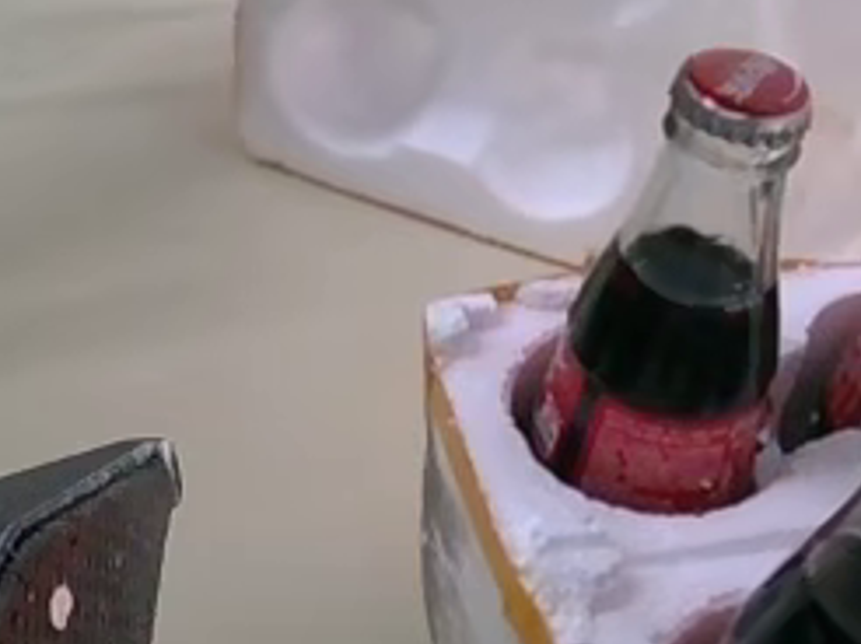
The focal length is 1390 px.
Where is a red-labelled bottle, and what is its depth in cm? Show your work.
Pixel: (652, 411)
Edge pixels: (625, 506), (739, 51)
Size in pixels = √((739 − 625)² + (506 − 51)²) = 469 px
True size ≈ 9.9 cm
Depth = focal length × true size ÷ size in pixels = 1390 × 9.9 ÷ 469 = 29.3 cm
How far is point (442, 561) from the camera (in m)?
0.345
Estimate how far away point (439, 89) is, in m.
0.485
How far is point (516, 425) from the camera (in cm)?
30.8
